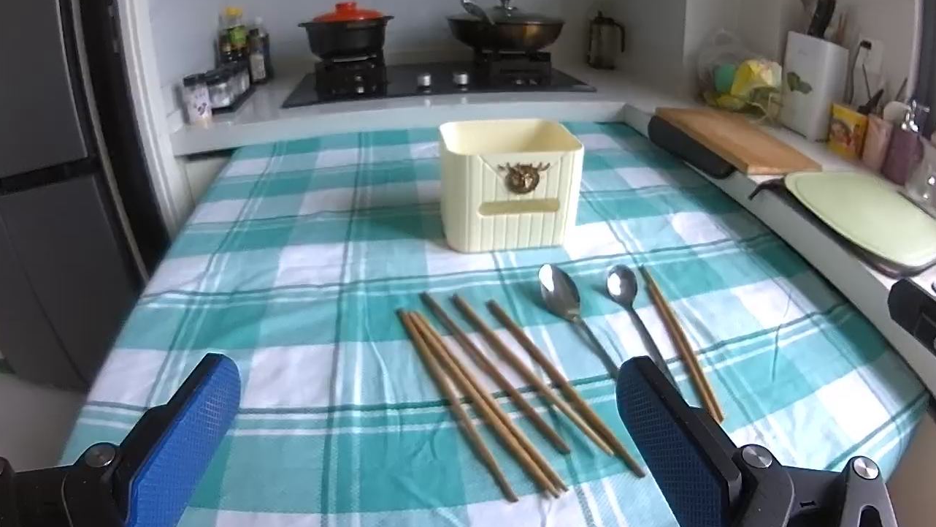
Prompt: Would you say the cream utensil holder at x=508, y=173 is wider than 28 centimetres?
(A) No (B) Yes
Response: A

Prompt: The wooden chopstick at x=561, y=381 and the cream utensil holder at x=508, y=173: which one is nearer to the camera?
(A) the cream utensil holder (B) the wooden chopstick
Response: B

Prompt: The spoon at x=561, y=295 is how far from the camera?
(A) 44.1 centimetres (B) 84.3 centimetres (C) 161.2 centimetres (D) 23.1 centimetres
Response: A

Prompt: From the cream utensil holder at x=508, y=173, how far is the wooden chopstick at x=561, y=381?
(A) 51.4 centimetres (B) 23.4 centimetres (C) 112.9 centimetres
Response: B

